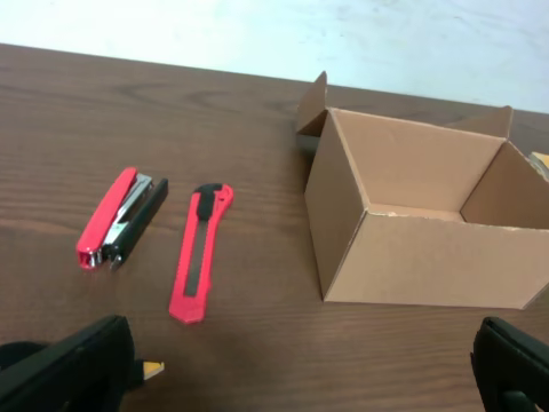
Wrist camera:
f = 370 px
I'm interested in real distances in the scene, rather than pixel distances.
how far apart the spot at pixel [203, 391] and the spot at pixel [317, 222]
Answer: Close to 16.3 centimetres.
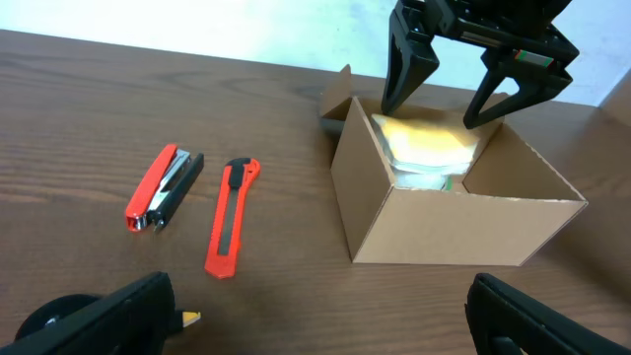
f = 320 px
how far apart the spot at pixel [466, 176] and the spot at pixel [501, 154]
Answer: Close to 5.8 centimetres.
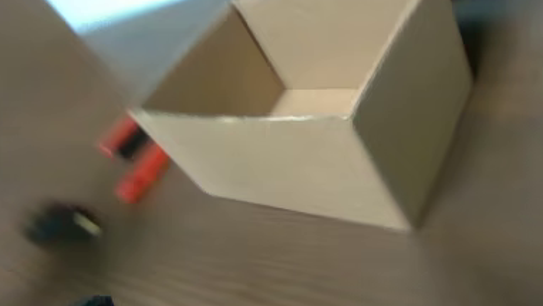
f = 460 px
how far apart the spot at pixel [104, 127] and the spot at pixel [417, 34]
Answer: Close to 46.4 centimetres.
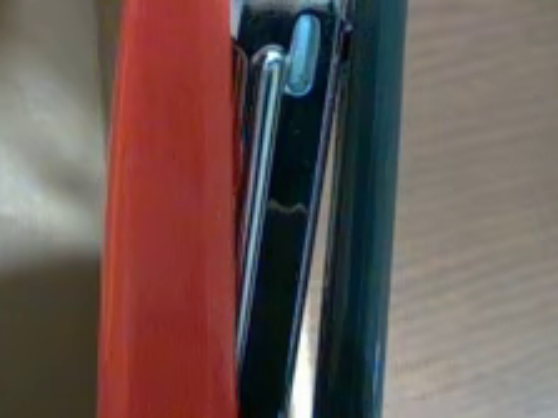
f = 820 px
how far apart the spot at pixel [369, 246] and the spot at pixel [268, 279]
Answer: Close to 1.0 centimetres.
